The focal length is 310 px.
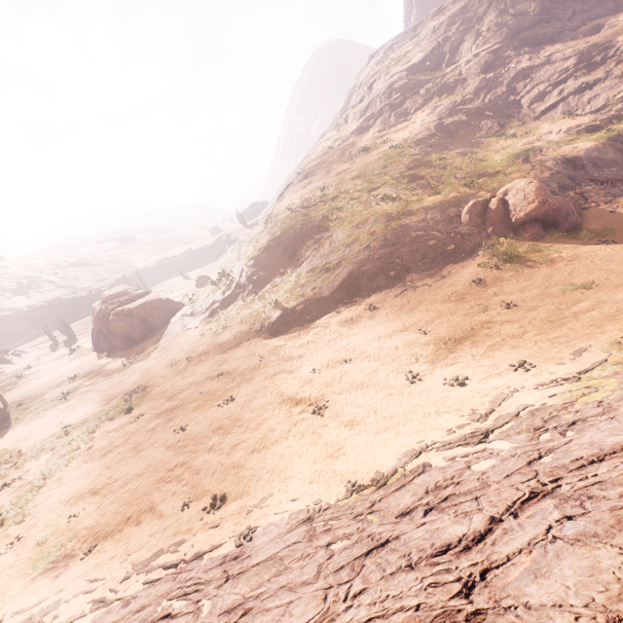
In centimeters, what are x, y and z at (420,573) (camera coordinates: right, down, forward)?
(116, 279, 332)

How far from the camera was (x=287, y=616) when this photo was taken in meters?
3.72

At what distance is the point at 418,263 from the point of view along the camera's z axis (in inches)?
709

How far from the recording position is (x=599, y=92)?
25.5m

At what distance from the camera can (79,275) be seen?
72.9 m

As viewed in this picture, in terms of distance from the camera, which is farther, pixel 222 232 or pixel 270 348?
pixel 222 232

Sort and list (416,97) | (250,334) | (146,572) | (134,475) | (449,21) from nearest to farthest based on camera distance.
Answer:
(146,572)
(134,475)
(250,334)
(416,97)
(449,21)

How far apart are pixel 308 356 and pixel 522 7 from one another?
4933 cm

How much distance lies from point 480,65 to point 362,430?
1684 inches

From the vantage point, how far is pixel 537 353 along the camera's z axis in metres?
9.86

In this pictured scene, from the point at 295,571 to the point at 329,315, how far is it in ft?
45.9

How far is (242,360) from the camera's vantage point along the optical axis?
56.3 feet

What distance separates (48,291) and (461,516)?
8585 centimetres

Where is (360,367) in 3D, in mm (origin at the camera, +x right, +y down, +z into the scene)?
(2064, 2350, 13078)

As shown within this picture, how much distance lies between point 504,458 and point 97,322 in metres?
34.1

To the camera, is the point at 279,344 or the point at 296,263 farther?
the point at 296,263

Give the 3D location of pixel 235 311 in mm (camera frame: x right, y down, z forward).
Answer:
(-5397, -34, 22000)

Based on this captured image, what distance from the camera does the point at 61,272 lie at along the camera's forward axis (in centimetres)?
7406

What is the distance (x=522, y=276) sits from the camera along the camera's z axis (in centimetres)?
1500

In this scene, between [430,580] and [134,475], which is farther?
[134,475]

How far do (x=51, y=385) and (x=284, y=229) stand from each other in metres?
23.4

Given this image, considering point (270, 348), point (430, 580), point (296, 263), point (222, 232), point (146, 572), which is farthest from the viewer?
point (222, 232)

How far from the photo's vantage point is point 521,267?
15.6 metres
